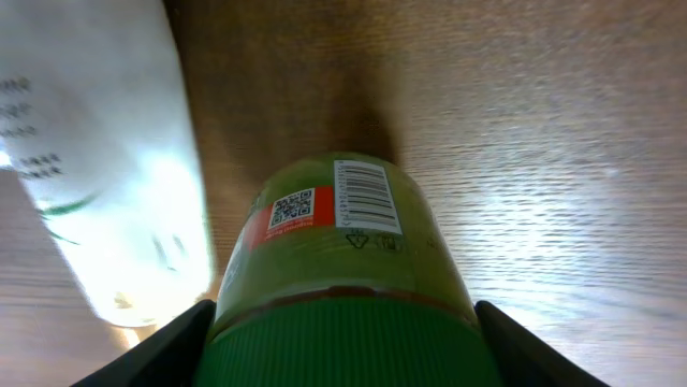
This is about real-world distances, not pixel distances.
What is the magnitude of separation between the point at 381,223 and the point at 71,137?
95mm

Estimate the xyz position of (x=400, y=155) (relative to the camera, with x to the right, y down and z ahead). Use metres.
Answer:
(0.024, -0.015, 0.138)

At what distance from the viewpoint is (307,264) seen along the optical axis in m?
0.073

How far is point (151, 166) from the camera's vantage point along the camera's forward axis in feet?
0.410

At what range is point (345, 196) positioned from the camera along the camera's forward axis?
3.58 inches

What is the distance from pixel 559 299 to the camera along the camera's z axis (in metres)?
0.167

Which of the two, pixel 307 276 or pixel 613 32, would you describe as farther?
pixel 613 32

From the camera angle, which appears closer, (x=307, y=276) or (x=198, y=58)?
(x=307, y=276)

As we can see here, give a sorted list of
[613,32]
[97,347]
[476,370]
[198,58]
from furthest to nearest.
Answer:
[97,347]
[198,58]
[613,32]
[476,370]

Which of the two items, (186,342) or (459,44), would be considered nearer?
(186,342)

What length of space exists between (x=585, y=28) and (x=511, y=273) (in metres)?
0.105

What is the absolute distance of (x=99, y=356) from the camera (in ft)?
0.827

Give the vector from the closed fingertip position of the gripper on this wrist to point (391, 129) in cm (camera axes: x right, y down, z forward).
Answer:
(2.0, -5.9, 3.8)

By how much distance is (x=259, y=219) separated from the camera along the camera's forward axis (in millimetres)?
95

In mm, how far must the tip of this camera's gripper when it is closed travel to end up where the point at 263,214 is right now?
36

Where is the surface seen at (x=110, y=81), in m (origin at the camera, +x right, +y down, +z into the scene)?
(-0.071, -0.034, 0.106)

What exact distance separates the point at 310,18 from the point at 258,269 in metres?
0.085

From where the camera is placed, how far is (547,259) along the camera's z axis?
156 millimetres

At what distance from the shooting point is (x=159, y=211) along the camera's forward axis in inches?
5.14

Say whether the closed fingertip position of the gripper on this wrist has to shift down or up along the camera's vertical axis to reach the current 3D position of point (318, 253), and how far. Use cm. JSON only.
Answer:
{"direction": "up", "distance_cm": 2.2}

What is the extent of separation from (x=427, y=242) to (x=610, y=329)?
15.5 cm

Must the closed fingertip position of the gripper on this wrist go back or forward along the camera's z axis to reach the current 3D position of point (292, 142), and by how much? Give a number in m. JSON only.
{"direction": "forward", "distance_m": 0.046}

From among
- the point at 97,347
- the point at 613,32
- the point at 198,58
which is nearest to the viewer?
the point at 613,32

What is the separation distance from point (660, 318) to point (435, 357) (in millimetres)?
176

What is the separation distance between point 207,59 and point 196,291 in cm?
9.4

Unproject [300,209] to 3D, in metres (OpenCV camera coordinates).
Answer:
(-0.010, 0.004, 0.089)

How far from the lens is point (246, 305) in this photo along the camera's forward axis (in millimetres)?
71
